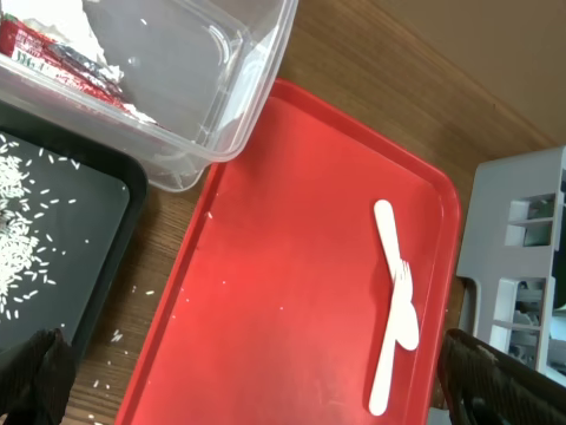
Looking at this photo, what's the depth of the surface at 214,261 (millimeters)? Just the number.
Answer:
337
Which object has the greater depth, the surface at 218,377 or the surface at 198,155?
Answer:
surface at 218,377
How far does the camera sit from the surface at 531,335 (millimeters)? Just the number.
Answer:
382
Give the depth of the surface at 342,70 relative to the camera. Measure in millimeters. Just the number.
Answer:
443
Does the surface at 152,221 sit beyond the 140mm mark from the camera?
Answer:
yep
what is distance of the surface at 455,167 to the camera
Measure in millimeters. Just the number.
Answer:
503
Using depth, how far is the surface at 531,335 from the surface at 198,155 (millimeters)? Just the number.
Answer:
359
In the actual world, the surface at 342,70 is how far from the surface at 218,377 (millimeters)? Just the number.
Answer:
349
